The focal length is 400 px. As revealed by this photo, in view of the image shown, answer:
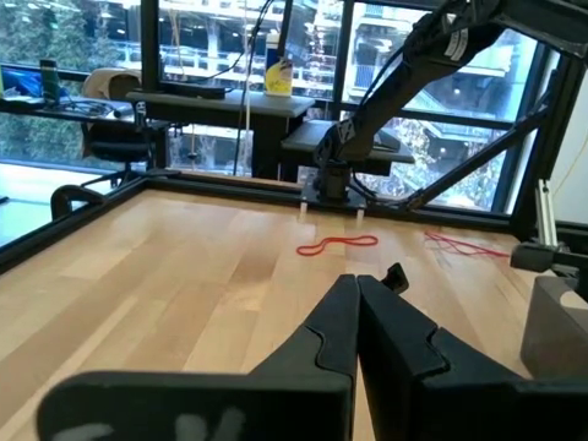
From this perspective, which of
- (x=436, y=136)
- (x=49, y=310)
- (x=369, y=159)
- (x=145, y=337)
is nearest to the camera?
(x=145, y=337)

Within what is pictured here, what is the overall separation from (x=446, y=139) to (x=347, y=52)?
38.16 inches

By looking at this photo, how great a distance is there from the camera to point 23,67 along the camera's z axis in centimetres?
217.4

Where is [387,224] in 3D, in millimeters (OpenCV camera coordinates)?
(174, 8, 728)

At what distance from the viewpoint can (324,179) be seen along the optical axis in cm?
75.5

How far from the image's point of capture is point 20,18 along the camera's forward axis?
3.152 meters

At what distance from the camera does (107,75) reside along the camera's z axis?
2499 mm

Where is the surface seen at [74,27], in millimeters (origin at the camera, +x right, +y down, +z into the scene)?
(-1711, -1505, 3145)

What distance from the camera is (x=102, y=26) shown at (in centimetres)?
312.8

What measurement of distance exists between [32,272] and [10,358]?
15.2 centimetres

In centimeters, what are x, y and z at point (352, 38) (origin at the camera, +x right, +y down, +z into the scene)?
(41.5, -128.8, 279.9)

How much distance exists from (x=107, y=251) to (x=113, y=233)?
6.2cm

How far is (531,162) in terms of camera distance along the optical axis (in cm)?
70.3

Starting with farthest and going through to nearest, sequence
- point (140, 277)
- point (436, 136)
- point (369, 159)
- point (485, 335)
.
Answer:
point (436, 136) > point (369, 159) > point (140, 277) > point (485, 335)

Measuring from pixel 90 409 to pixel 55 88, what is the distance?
2530mm

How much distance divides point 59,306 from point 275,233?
0.319m

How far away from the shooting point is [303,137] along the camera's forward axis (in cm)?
112.6

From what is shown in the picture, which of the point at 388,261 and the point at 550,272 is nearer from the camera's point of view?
the point at 550,272

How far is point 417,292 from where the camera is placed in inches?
19.52

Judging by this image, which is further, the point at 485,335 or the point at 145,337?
the point at 485,335

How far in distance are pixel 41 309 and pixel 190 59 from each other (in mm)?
3211

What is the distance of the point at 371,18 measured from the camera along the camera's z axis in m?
2.735

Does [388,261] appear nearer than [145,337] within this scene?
No
